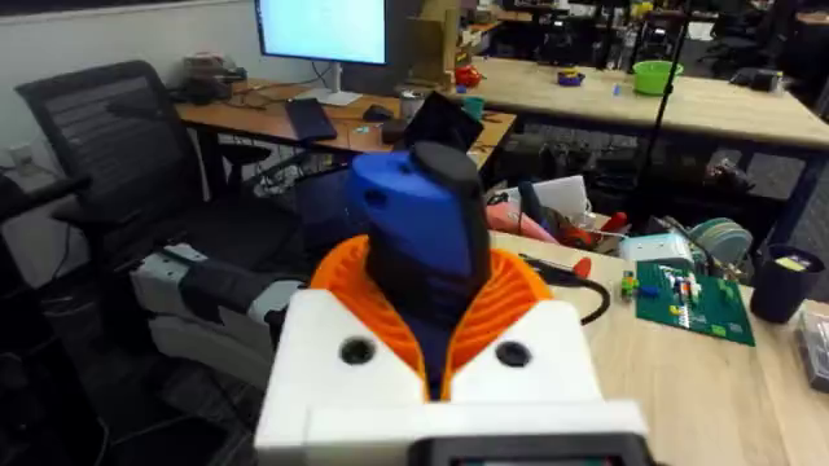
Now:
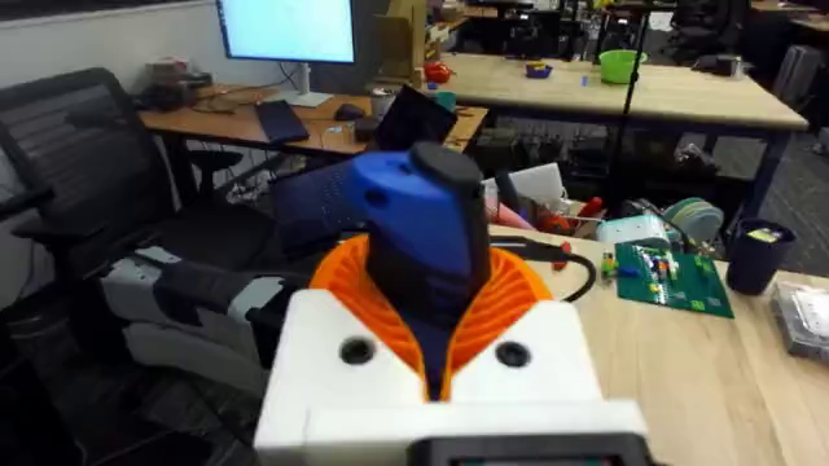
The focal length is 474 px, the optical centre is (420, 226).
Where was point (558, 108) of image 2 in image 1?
[588, 117]
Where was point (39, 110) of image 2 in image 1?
[82, 99]
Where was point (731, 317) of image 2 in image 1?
[752, 345]
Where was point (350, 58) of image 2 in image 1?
[381, 60]
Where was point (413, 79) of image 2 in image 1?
[443, 82]
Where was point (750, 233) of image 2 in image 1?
[778, 260]
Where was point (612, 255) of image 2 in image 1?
[632, 273]
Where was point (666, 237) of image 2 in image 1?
[690, 258]
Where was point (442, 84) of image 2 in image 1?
[471, 89]
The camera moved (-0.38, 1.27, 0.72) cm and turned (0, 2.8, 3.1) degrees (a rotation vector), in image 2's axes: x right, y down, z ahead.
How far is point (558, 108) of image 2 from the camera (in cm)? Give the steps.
In image 1: (588, 117)
Lens distortion: small
With the camera's turn undone = (588, 117) rotated by (0, -2.8, -3.1) degrees = (556, 111)
Disparity in y = 111 - 108 = 3 px, too small to triangulate
Depth ≈ 207.3 cm
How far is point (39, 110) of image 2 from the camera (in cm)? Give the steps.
In image 1: (82, 99)
Lens distortion: small
With the camera's turn undone = (82, 99) rotated by (0, -2.8, -3.1) degrees = (39, 114)
Disparity in y = 114 - 110 = 4 px, too small to triangulate
Depth ≈ 148.6 cm
